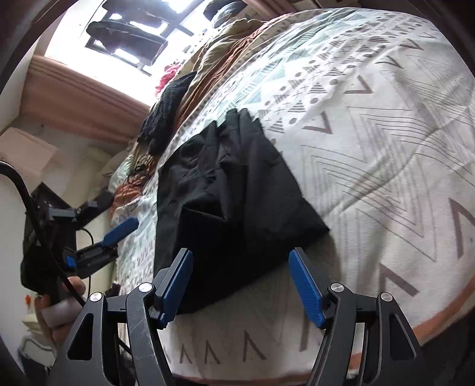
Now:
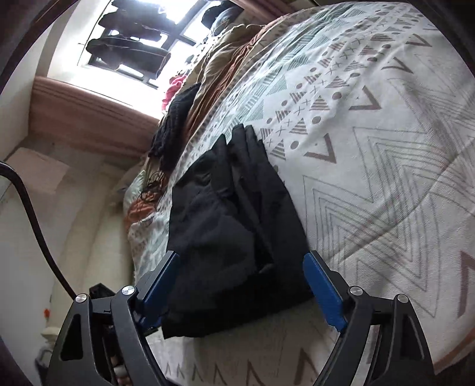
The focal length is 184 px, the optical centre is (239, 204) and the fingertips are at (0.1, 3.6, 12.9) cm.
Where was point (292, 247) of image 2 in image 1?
[286, 211]
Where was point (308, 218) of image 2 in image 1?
[307, 180]
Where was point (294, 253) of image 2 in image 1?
[291, 213]
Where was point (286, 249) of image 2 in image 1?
[280, 213]
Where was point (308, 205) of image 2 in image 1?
[306, 169]
